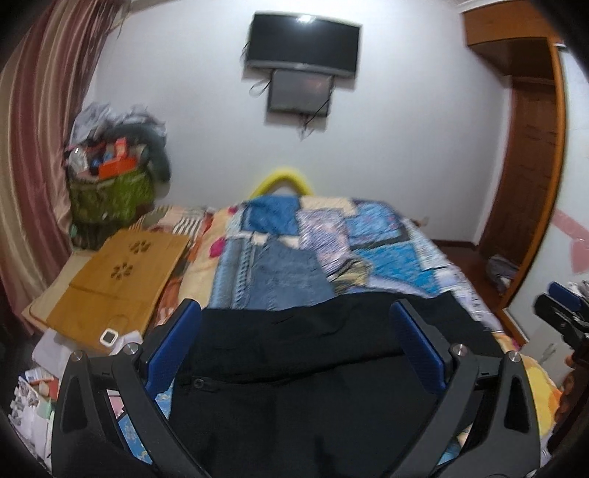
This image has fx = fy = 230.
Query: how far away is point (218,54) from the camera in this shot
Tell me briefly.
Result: Around 1.075 meters.
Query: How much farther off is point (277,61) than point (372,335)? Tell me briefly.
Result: 0.763 meters.
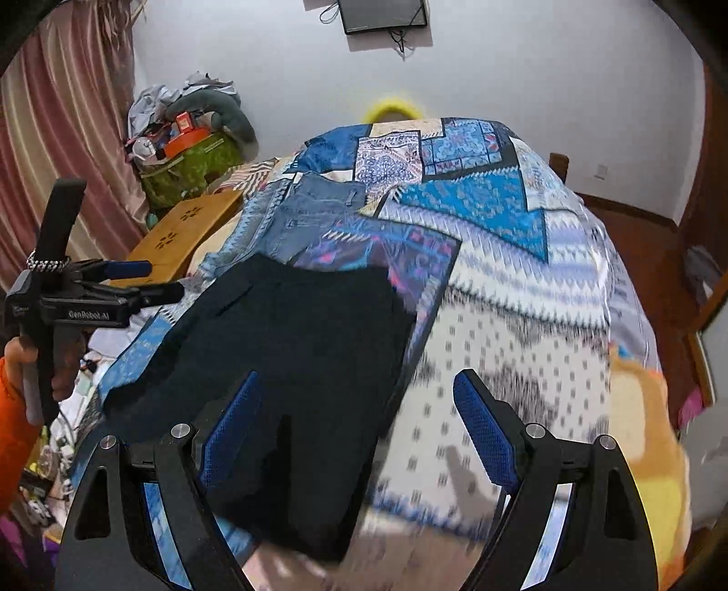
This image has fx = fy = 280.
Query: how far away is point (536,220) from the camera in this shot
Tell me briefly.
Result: Around 0.390 meters.
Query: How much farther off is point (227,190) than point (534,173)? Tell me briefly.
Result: 0.443 meters.
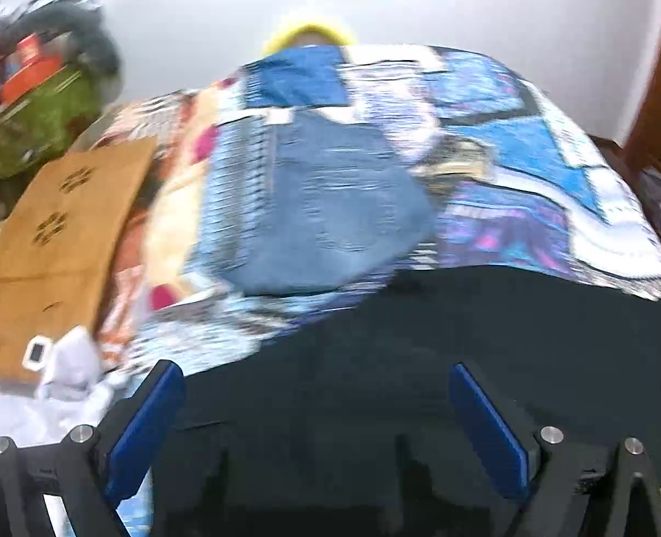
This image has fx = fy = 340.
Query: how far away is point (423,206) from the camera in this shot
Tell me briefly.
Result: Around 0.388 meters.
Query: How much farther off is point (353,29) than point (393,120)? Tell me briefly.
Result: 0.587 meters.
